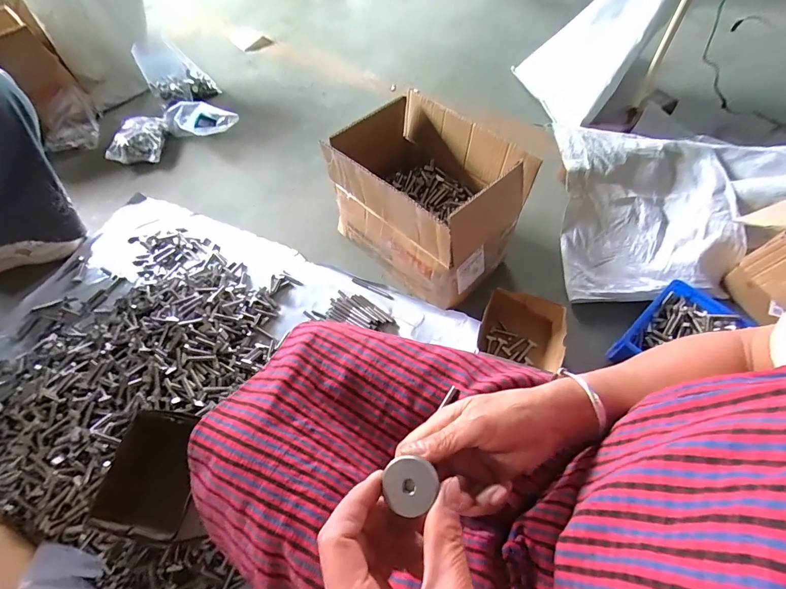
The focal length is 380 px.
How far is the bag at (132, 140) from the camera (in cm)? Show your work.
Edge pixels: (106, 148), (163, 148)
Actual size ≈ 16.5 cm
Size in the image = 163 - 106 = 57 px
Distance = focal length · actual size / size in the image = 380 · 16.5 / 57 = 110.0 cm
